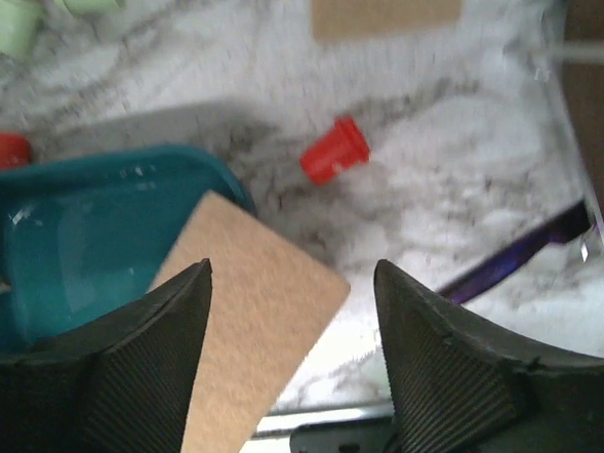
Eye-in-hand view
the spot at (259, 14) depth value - 29 cm
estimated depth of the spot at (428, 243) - 29 cm
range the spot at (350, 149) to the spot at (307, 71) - 8 cm
